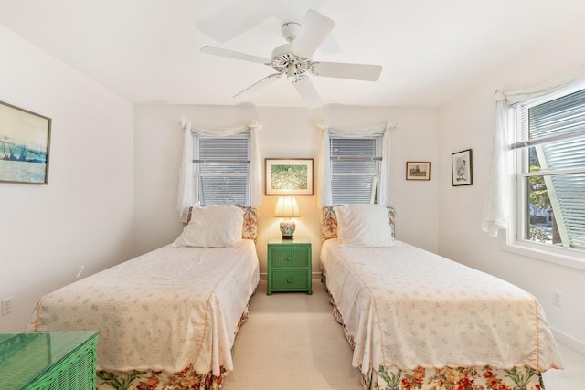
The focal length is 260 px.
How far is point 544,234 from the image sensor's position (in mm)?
2271

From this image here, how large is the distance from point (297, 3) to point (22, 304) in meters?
2.98

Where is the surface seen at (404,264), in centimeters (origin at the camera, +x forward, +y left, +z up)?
(210, -90, -56)

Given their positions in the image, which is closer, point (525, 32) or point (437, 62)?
point (525, 32)

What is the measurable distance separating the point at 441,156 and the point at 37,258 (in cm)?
448

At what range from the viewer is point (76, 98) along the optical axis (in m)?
2.53

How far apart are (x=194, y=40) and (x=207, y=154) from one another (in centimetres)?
173

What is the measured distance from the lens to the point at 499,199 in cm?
243

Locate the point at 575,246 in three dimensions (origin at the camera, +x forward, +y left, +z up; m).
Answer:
(2.04, -2.22, -0.40)

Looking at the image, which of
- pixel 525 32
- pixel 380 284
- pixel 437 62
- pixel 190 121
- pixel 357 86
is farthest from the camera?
pixel 190 121

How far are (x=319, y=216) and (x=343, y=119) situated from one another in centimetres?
135

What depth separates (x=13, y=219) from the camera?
1961mm

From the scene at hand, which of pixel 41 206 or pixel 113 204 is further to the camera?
pixel 113 204

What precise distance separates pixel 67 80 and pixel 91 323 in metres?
2.25

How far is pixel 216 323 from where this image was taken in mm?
1446

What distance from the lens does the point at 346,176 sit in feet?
11.8

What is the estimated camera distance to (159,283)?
1.65 meters

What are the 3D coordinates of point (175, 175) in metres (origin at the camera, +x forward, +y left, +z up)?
(3.48, 1.56, 0.26)

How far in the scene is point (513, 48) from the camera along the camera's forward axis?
213 cm

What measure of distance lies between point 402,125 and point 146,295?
11.4 ft

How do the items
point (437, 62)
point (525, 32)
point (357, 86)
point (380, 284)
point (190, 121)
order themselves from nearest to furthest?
point (380, 284), point (525, 32), point (437, 62), point (357, 86), point (190, 121)

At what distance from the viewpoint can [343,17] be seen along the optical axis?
1760mm
